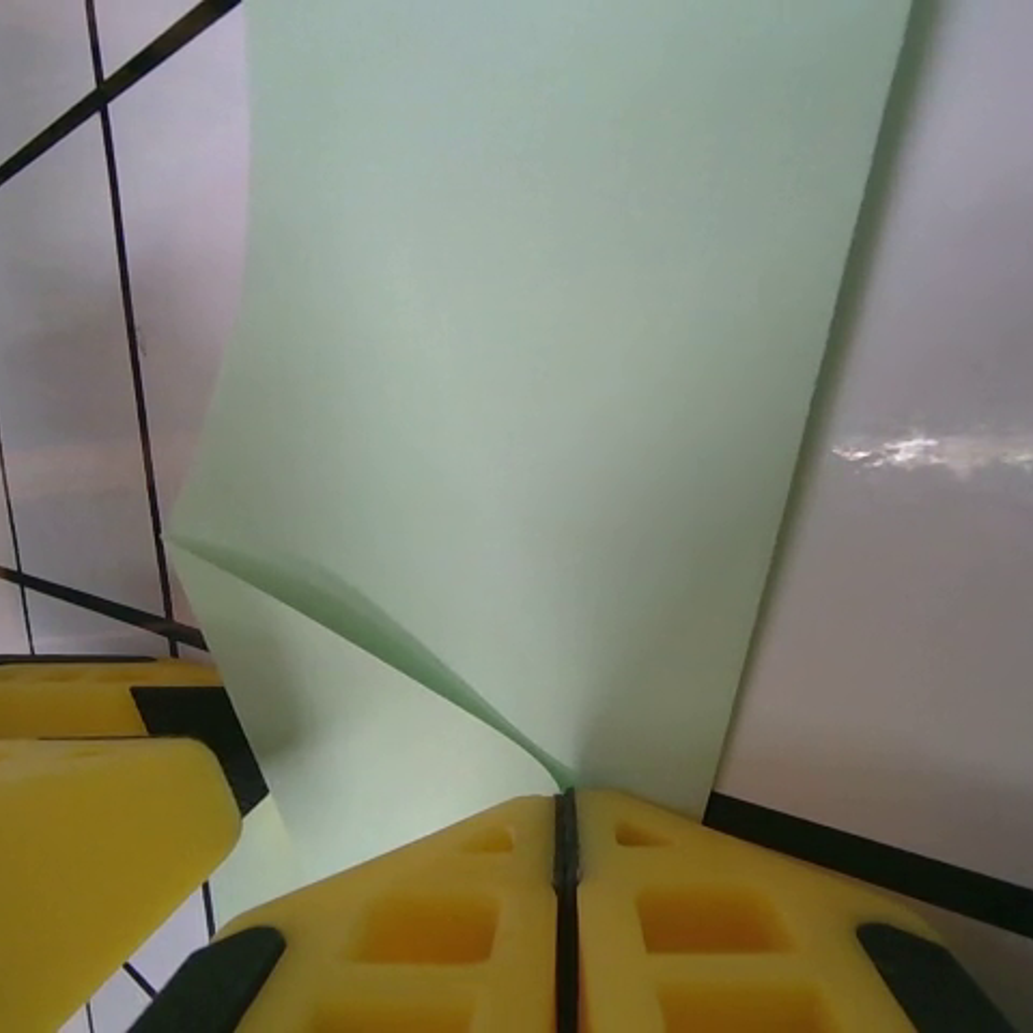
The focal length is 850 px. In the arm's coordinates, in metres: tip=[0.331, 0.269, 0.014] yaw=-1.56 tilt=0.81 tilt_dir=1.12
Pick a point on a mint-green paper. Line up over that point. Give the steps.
Mint-green paper: at (476, 517)
Going straight down, the gripper lands at: (588, 828)
Gap right in the picture ≈ -0.016 m
Gap up in the picture ≈ 0.034 m
Picture right, in the arm's axes = (cos(yaw), sin(yaw)) = (cos(-1.56), sin(-1.56)) = (0.011, -1.000)
Picture up, in the arm's axes = (-sin(yaw), cos(yaw)) = (1.000, 0.011)
Move = gap right * picture right + gap up * picture up = -0.016 * (0.011, -1.000) + 0.034 * (1.000, 0.011) = (0.034, 0.016) m
Goal = tip + move = (0.331, 0.269) + (0.034, 0.016) = (0.365, 0.285) m
Distance to move = sqrt(0.034^2 + 0.016^2) = 0.038 m
Lined up before the move (within 0.02 m)? 0.038 >= 0.02, so no
